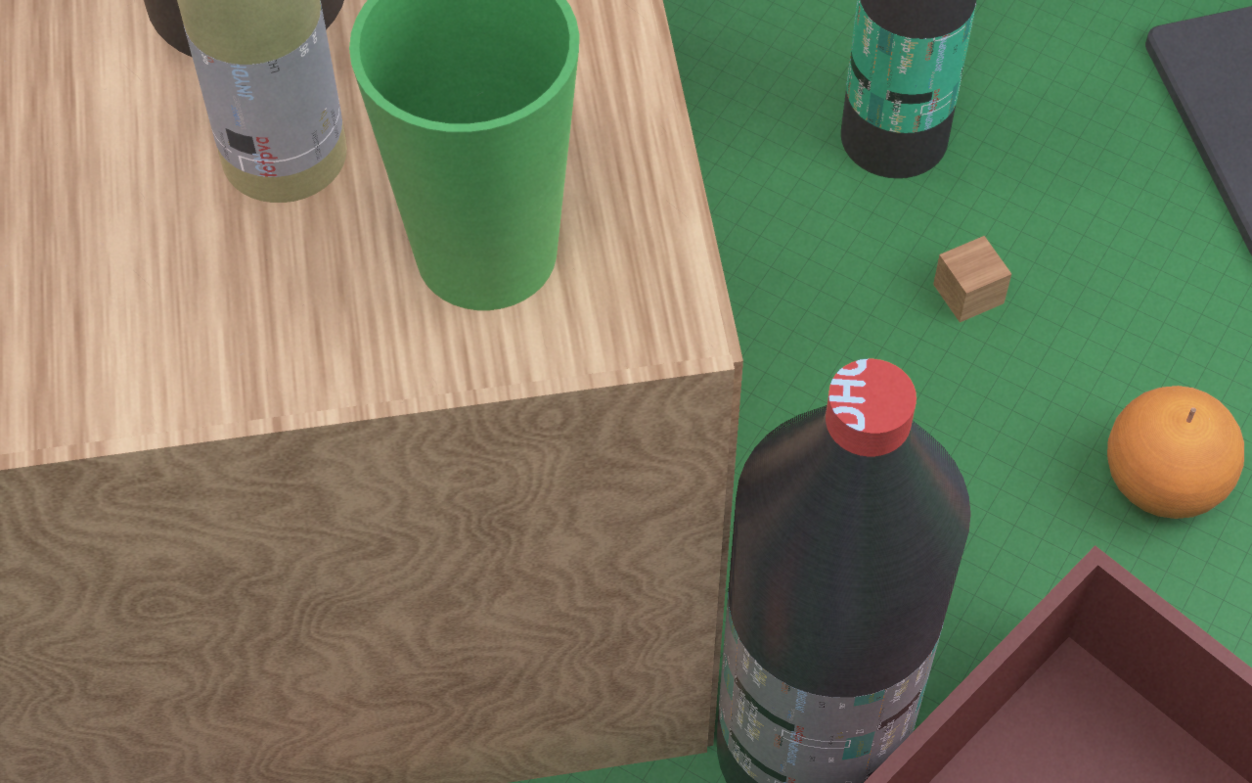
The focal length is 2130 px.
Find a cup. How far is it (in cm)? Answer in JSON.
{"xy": [477, 172], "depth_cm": 64.6}
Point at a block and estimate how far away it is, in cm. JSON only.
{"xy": [971, 279], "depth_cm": 110.2}
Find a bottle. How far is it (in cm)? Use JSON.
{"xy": [837, 584], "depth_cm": 77.1}
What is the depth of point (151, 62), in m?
0.78
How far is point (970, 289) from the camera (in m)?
1.10
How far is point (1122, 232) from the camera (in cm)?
115.1
